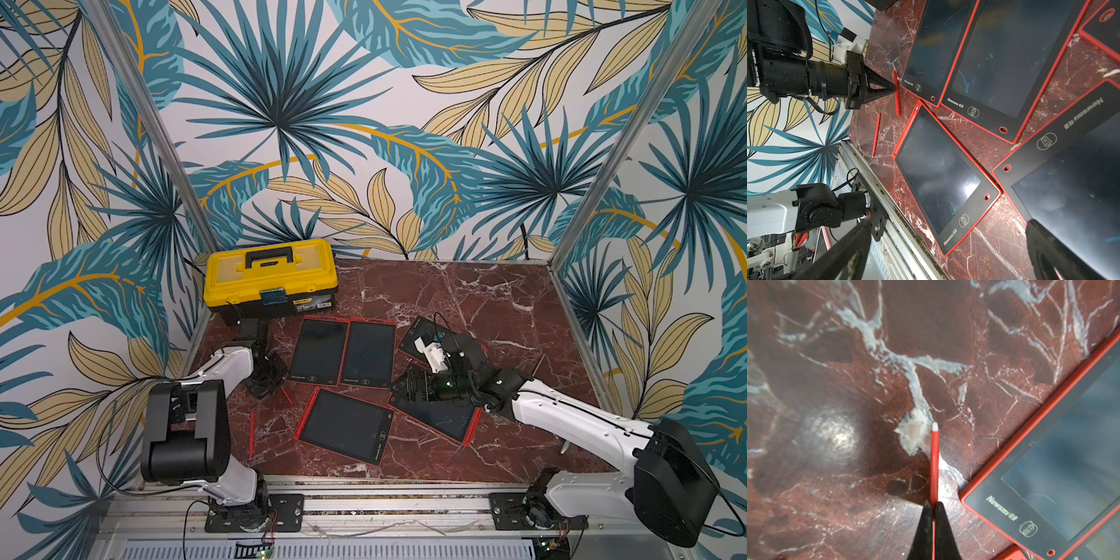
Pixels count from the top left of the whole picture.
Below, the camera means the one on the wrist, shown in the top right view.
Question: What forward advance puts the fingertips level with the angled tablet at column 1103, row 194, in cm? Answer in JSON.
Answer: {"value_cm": 4.3}

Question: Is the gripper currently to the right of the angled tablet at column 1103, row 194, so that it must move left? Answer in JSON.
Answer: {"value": false}

